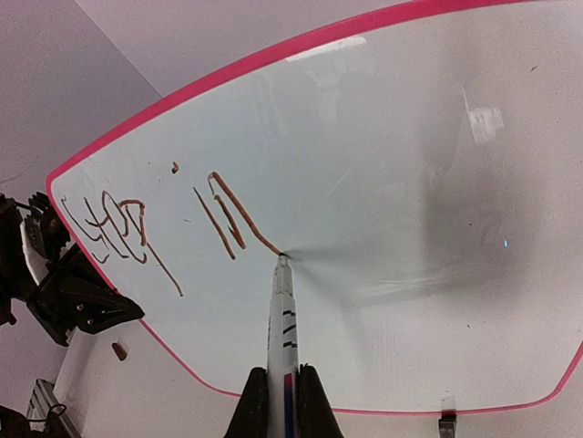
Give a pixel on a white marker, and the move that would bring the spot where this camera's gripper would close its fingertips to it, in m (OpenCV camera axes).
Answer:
(283, 314), offset (-0.003, -0.016, 0.018)

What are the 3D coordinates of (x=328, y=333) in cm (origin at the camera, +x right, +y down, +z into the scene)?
(2.6, 6.8, 17.8)

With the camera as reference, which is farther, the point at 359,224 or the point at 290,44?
the point at 359,224

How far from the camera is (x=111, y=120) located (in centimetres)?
63.5

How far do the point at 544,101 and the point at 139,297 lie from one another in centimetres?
27.7

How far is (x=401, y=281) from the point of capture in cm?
13.6

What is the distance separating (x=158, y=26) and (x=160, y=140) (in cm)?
57.6

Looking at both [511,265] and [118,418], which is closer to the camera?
[511,265]

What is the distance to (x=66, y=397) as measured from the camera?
459 mm

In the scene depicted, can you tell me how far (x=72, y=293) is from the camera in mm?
229

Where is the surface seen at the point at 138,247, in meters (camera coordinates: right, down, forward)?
(-0.094, 0.018, 0.188)

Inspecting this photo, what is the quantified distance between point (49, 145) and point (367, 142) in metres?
0.675

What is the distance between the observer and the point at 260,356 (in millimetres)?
223

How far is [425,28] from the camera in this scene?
7.5 centimetres

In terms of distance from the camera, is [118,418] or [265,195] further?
[118,418]

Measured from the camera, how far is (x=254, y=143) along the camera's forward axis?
0.118m

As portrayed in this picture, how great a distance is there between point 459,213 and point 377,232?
34mm

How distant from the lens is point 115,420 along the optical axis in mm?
378
